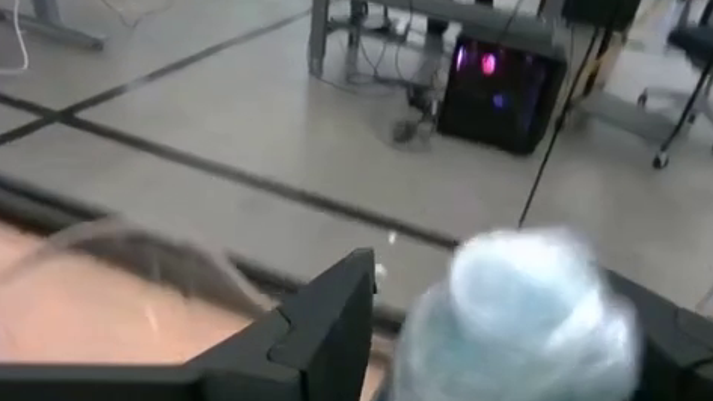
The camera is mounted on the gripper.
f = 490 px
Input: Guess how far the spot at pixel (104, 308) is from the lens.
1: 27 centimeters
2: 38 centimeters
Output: 1
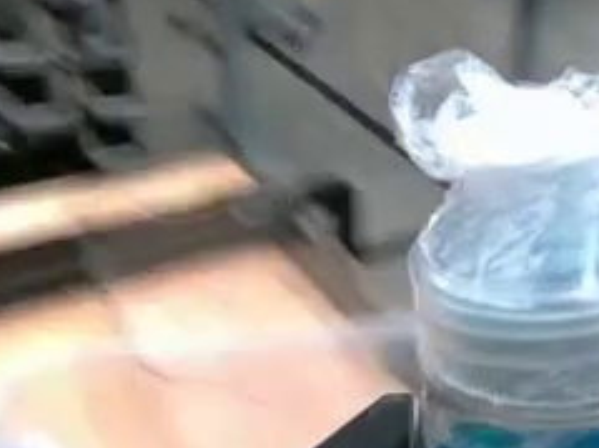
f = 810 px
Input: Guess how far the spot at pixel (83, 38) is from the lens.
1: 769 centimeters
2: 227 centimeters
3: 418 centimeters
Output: 2
